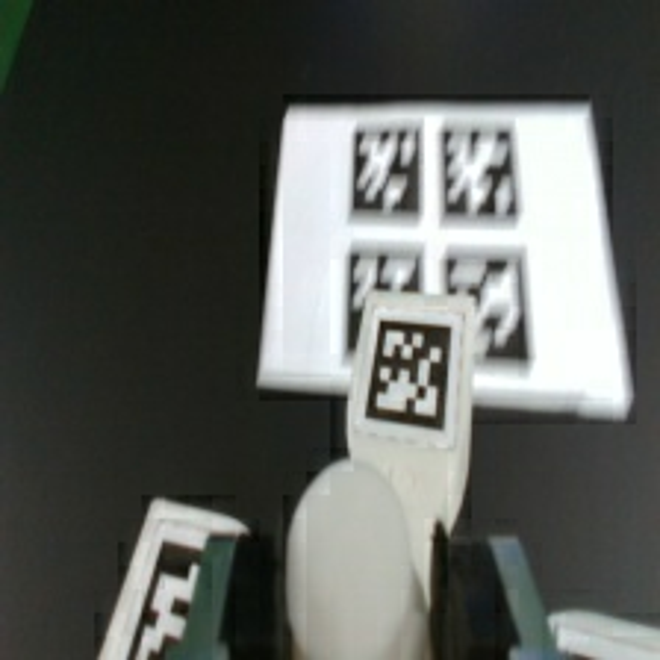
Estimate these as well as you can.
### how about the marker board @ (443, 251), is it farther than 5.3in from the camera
Yes

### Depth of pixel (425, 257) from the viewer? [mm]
297mm

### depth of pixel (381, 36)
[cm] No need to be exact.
36cm

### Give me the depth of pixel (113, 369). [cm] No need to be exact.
30cm

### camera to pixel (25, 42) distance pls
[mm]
406mm

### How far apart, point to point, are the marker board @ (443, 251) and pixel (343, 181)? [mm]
75mm

